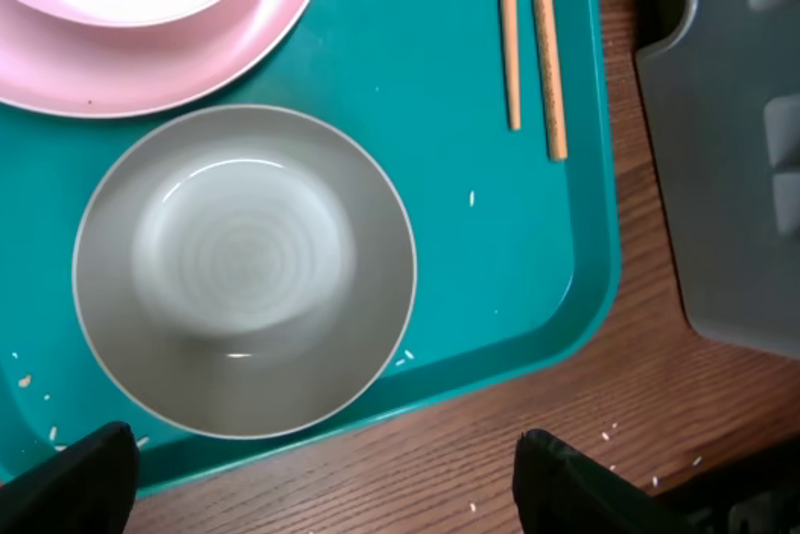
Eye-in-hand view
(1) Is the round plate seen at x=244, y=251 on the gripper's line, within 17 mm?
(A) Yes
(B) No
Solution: (B) No
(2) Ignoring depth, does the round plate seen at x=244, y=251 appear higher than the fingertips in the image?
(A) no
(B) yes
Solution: (B) yes
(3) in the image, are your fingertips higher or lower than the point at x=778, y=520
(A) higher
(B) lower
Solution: (A) higher
